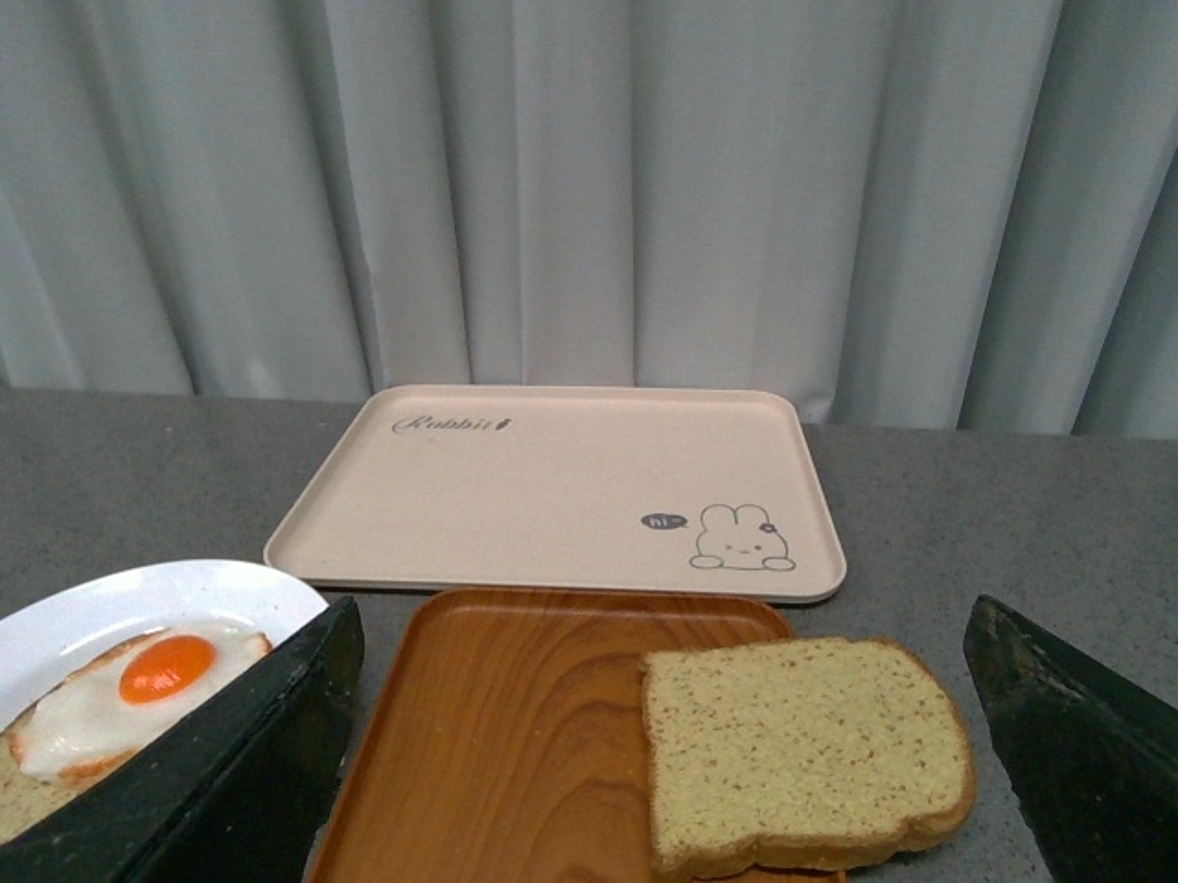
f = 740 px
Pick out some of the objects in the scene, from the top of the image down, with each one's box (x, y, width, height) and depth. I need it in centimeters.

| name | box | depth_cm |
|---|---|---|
| beige rectangular tray | [265, 386, 580, 216] | 56.4 |
| white plate | [0, 559, 326, 169] | 41.4 |
| brown wooden tray | [309, 589, 482, 294] | 36.8 |
| fried egg | [9, 622, 262, 165] | 35.1 |
| bread slice | [642, 638, 334, 245] | 32.5 |

